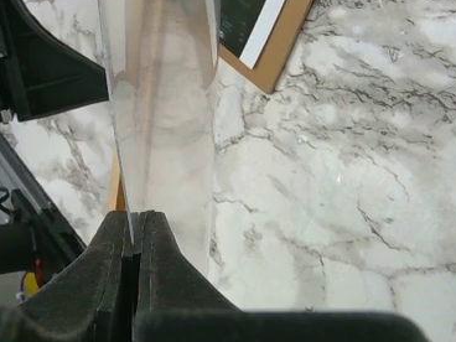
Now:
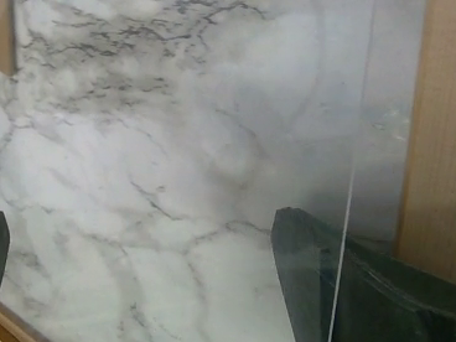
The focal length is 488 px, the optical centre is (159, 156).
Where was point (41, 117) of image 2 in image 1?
[282, 133]
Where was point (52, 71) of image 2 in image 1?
[313, 101]
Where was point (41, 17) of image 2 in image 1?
[322, 58]
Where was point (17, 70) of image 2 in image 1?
[275, 91]
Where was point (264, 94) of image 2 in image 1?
out of view
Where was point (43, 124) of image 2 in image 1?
[282, 140]
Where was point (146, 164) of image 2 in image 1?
[382, 197]
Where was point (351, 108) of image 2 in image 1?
out of view
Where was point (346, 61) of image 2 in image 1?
out of view
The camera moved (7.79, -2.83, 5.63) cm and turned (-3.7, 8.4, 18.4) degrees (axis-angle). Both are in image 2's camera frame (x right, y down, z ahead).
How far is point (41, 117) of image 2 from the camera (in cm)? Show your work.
Match in image 1: (282, 133)
Lens distortion: small
With the camera's turn undone = (282, 133) rotated by (3.7, -8.4, -18.4) degrees = (192, 77)
Disparity in x = 192 - 41 = 151 px
Pixels from centre = 192 - 159 = 33 px
Depth = (focal length * move right - pixels from centre * move ahead) / disparity = (488 * 7.79 - 33 * 5.63) / 151 = (3801.52 - 185.79) / 151 = 3615.73 / 151 = 23.9 cm
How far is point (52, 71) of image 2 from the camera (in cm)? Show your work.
Match in image 1: (313, 101)
Lens distortion: small
With the camera's turn undone = (313, 101) rotated by (3.7, -8.4, -18.4) degrees = (210, 38)
Disparity in x = 210 - 52 = 158 px
Pixels from centre = 210 - 159 = 51 px
Depth = (focal length * move right - pixels from centre * move ahead) / disparity = (488 * 7.79 - 51 * 5.63) / 158 = (3801.52 - 287.13) / 158 = 3514.39 / 158 = 22.2 cm
